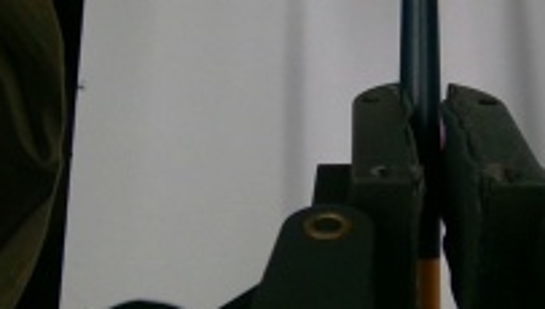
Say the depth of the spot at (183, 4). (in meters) Around 0.234 meters.
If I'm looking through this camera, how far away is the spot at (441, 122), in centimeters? Around 9.5 centimeters.
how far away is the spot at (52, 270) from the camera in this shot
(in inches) Around 13.3 inches.
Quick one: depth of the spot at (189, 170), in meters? Around 0.219 meters.
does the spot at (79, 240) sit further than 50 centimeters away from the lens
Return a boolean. False
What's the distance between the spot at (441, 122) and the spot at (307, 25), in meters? Around 0.133 meters.
